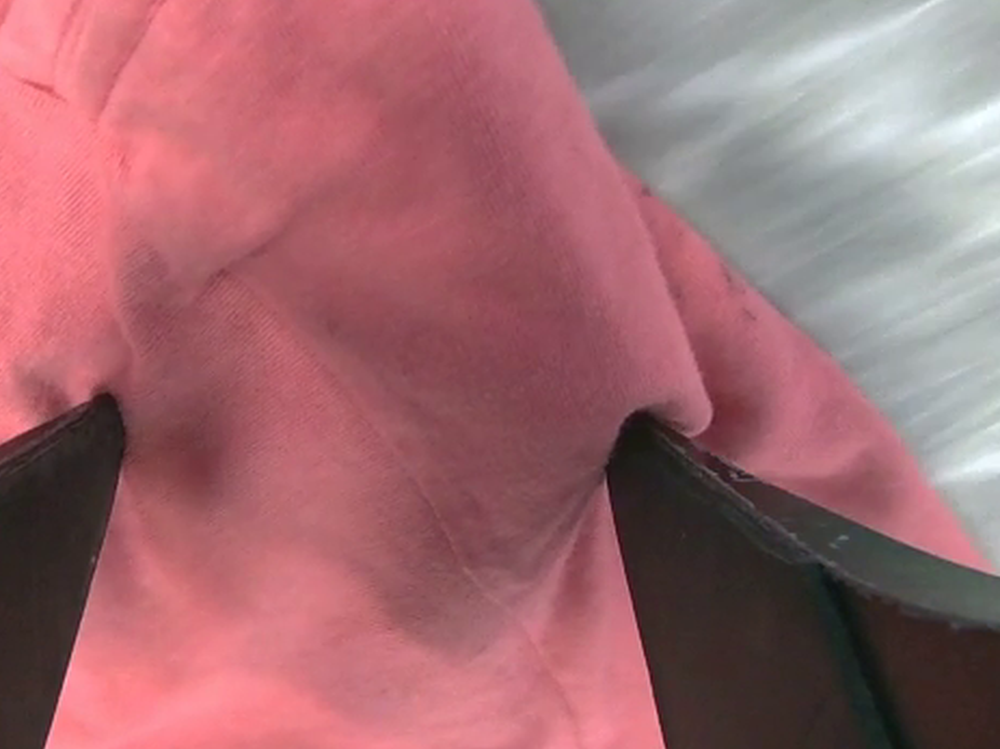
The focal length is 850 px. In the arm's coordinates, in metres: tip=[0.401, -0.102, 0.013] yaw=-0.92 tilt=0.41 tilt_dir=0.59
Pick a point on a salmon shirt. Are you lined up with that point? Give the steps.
Salmon shirt: at (176, 106)
Where the gripper would land: (363, 423)
Error right in the image ≈ -0.026 m
Error up in the image ≈ 0.057 m
Image right, in the arm's axes = (cos(yaw), sin(yaw)) = (cos(-0.92), sin(-0.92)) = (0.606, -0.796)
Image up, in the arm's axes = (-sin(yaw), cos(yaw)) = (0.796, 0.606)
Move = error right * image right + error up * image up = -0.026 * (0.606, -0.796) + 0.057 * (0.796, 0.606) = (0.030, 0.055) m
New position = tip + move = (0.401, -0.102) + (0.030, 0.055) = (0.431, -0.047) m
Length of the move = sqrt(0.030^2 + 0.055^2) = 0.063 m
Lined up (within 0.02 m)? 0.063 >= 0.02, so no
